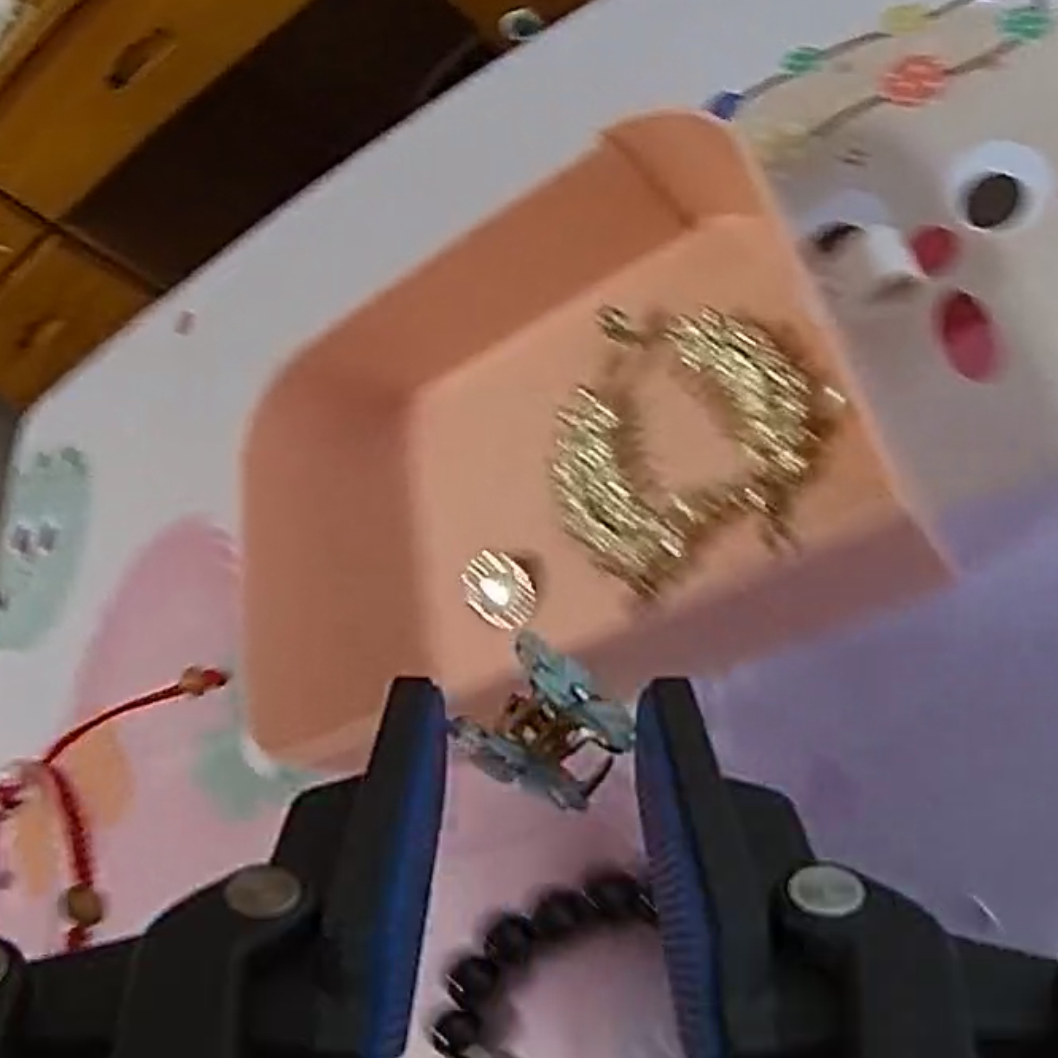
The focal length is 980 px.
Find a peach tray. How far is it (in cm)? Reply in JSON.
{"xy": [396, 451], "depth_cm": 31.4}
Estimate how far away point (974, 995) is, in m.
0.064
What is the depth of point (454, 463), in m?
0.299
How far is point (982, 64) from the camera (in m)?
0.240
